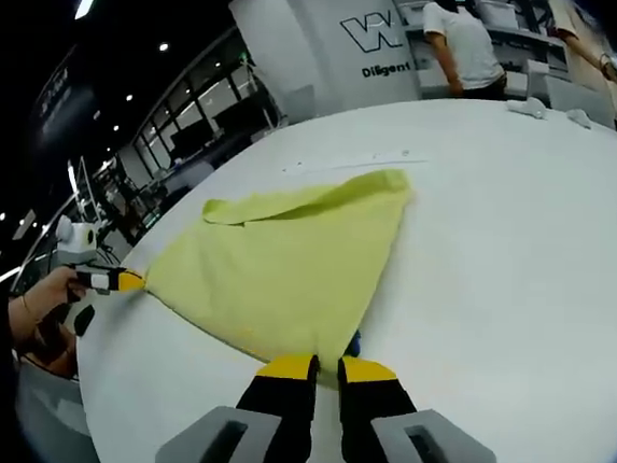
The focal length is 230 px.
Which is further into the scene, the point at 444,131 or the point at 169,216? the point at 169,216
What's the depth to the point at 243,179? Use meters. about 0.517 m
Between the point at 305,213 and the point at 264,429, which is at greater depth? the point at 305,213
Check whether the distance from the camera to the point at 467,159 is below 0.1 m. no
